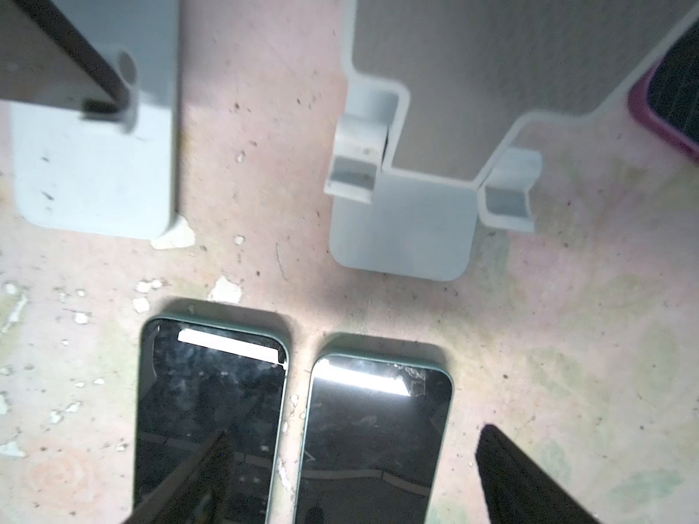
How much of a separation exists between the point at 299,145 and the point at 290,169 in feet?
0.036

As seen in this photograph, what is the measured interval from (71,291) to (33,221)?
3.3 cm

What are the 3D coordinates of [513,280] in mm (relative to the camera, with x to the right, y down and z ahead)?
(83, 9, 150)

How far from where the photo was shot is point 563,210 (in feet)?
0.479

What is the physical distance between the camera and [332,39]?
133 millimetres

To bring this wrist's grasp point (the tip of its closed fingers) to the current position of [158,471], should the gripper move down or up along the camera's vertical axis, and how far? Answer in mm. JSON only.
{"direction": "down", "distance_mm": 48}

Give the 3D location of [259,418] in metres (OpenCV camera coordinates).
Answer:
(-0.045, 0.074, 0.147)

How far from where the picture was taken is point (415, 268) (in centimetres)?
14.0

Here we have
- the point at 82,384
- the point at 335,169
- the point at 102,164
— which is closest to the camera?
the point at 335,169

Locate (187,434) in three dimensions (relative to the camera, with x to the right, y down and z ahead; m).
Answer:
(-0.083, 0.082, 0.147)

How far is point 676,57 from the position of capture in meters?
0.132

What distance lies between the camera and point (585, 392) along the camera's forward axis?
6.25 inches

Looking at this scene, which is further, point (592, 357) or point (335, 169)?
point (592, 357)

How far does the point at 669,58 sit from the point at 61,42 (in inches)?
8.72

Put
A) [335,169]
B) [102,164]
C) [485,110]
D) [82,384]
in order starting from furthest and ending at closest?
[82,384]
[102,164]
[335,169]
[485,110]

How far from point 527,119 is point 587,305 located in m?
0.125

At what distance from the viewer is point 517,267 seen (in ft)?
0.488

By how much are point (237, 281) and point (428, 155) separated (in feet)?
0.341

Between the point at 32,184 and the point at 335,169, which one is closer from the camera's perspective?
the point at 335,169

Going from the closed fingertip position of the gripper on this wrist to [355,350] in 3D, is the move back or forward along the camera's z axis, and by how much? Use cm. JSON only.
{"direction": "forward", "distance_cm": 5.8}

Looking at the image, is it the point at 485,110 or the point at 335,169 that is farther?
the point at 335,169

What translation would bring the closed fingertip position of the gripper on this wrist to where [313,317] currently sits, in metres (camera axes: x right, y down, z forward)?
(-0.018, -0.027, 0.058)

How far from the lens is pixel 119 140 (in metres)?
0.128

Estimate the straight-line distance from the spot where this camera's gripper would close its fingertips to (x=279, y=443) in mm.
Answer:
88

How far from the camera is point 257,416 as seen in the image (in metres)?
0.146

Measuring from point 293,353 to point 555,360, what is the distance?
0.457ft

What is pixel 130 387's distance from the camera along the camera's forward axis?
152mm
